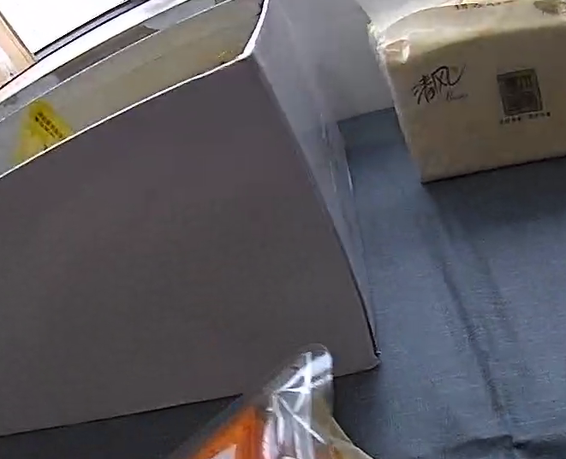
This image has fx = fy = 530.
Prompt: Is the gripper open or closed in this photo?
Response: It cannot be determined, because the gripper's jaws are not clearly visible.

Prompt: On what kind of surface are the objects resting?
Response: A blue-grey cloth

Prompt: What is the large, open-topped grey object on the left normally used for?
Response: Holding or storing items

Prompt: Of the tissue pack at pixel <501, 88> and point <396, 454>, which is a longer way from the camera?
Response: tissue pack at pixel <501, 88>

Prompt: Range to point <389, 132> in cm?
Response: 35.7

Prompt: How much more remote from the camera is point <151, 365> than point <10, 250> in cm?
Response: 2.9

